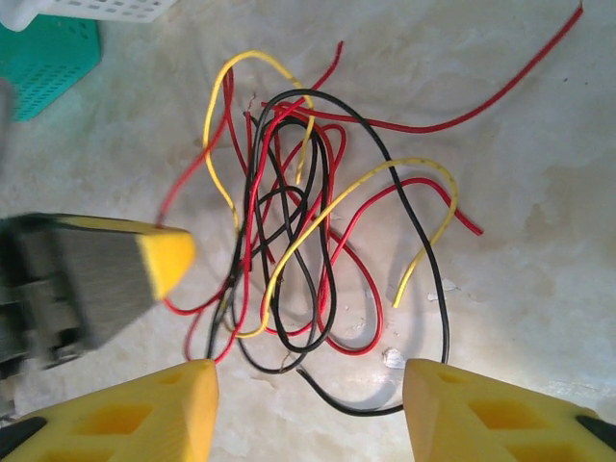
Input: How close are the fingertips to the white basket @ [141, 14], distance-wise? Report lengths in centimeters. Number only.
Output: 33.6
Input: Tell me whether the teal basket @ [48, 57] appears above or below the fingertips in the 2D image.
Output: above
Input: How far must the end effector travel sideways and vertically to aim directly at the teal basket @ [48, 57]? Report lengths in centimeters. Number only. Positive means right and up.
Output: -23.6, 7.0
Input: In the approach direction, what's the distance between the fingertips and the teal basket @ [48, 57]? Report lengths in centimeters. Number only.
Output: 31.0
